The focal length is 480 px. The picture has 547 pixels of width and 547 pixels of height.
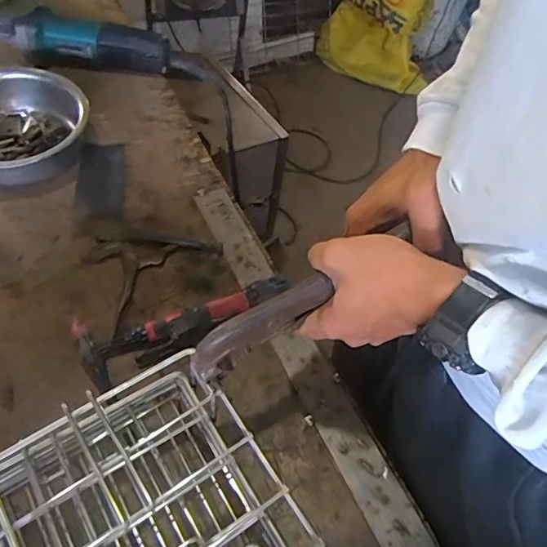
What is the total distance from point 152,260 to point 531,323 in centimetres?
43.7

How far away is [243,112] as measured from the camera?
2.932 feet

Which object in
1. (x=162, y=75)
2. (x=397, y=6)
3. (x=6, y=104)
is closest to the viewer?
(x=6, y=104)

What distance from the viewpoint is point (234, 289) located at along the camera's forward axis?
574mm

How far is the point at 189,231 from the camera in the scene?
2.052ft

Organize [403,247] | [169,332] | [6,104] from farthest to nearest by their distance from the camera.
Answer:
1. [6,104]
2. [169,332]
3. [403,247]

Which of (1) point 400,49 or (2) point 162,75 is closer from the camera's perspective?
(2) point 162,75

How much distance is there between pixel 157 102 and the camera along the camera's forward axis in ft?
2.47

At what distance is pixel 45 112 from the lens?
0.71m

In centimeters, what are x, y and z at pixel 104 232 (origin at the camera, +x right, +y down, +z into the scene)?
(-21.3, -5.2, 61.0)

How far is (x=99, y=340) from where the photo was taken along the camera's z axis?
518mm

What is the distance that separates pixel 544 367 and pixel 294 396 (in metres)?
0.30

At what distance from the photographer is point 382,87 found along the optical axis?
1946 millimetres

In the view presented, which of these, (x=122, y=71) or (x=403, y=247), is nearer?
(x=403, y=247)

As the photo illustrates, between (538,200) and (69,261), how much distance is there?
51.4 cm

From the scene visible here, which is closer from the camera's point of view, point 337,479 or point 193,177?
point 337,479

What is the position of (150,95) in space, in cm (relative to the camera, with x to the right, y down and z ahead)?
(-19.3, -27.9, 75.9)

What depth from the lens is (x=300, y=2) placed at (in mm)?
2015

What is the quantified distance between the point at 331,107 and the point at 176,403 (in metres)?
1.74

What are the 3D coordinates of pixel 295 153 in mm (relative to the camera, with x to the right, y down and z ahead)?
(82, -454, 1833)

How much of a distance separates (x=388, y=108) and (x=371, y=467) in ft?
5.64

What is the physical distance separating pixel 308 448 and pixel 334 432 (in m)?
0.03

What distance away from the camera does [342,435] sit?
0.49 meters
